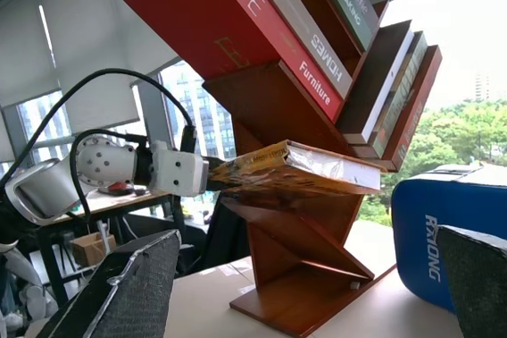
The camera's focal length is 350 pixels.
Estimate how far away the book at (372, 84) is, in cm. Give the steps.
Physical size ≈ 16.8 cm
Edges: (348, 141), (400, 22)
Size in pixels = √((400 − 348)² + (141 − 22)²) = 130 px
Depth = focal length × physical size / size in pixels = 350 × 16.8 / 130 = 45.2 cm
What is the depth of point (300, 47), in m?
0.39
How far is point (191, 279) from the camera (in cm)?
66.0
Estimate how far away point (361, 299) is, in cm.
48.4
